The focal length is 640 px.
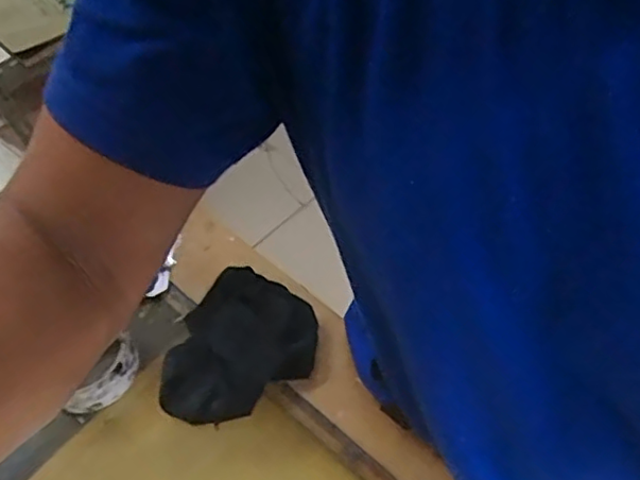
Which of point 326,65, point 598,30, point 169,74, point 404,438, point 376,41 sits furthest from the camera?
point 404,438

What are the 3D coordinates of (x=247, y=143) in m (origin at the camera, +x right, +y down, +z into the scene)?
(-0.034, -0.045, 0.303)

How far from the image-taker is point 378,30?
216 millimetres

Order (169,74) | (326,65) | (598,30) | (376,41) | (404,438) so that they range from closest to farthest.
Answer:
1. (598,30)
2. (376,41)
3. (326,65)
4. (169,74)
5. (404,438)

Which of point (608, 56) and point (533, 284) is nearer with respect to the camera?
point (608, 56)

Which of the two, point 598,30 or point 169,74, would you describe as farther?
point 169,74

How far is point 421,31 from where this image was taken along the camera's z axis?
204mm

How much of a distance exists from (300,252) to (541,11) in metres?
0.59

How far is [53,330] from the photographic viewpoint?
0.866 feet

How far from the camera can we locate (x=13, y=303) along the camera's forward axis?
0.25m

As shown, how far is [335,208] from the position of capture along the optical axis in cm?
29.3

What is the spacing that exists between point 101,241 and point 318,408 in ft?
1.00

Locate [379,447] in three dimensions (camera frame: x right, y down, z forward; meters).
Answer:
(0.048, 0.169, 0.522)

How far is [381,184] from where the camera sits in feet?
0.81

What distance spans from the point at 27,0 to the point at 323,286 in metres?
0.94

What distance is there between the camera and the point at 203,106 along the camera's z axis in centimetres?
27.6

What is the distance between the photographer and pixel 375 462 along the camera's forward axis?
1.693 feet

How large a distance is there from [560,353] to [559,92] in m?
0.12

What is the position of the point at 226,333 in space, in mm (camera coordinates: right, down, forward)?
(-77, 77, 532)

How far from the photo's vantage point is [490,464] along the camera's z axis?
0.36 m

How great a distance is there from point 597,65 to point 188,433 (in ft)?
1.52

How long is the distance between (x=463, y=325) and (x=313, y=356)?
289 millimetres

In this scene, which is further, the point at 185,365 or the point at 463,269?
the point at 185,365
